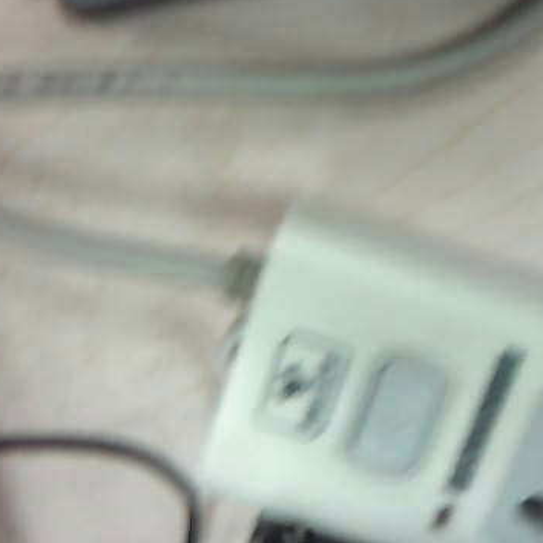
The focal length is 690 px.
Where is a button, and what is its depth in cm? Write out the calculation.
Location: (396, 416)
Edge pixels: (379, 470), (418, 359)
Size in pixels = √((418 - 379)² + (470 - 359)²) = 118 px
True size ≈ 2.3 cm
Distance = focal length × true size / size in pixels = 690 × 2.3 / 118 = 13.4 cm
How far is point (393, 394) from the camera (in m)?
0.127
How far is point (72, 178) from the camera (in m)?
0.154
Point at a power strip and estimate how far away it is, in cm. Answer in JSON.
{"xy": [500, 447], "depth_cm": 12.9}
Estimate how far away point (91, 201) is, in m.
0.156
